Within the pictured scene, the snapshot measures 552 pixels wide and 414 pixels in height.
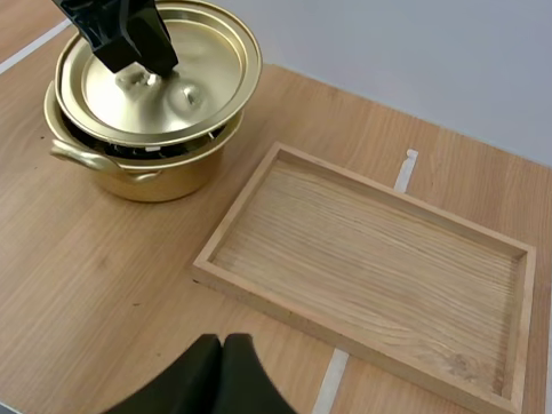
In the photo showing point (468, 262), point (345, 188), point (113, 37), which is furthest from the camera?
point (345, 188)

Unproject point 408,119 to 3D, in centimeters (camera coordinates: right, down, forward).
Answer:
(15.4, -10.1, 51.9)

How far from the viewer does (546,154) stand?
490mm

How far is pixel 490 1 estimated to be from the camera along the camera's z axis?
410 mm

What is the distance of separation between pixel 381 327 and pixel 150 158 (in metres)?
0.22

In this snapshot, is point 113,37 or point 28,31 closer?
point 113,37

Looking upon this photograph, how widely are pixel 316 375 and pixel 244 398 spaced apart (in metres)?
0.26

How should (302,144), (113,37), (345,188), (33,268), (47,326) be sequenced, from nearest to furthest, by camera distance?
(113,37), (47,326), (33,268), (345,188), (302,144)

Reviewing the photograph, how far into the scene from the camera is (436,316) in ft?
1.17

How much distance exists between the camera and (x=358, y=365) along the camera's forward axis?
33.0cm

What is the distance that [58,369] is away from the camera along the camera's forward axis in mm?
303

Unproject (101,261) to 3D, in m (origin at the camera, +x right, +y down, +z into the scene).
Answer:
(-0.143, 0.045, 0.359)

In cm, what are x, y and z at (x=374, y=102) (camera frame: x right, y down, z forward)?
(11.6, -12.3, 53.1)

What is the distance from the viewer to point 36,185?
398 millimetres

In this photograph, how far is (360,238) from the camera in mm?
395

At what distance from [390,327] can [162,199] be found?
0.22 metres

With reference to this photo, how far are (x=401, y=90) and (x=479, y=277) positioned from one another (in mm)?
233

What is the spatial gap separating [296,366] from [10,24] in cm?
52.2

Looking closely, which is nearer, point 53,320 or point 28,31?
point 53,320

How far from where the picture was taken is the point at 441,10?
43.3 cm

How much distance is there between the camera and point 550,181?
48.3 cm

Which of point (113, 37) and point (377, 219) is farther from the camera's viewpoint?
point (377, 219)

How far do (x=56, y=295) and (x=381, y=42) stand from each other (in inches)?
15.68
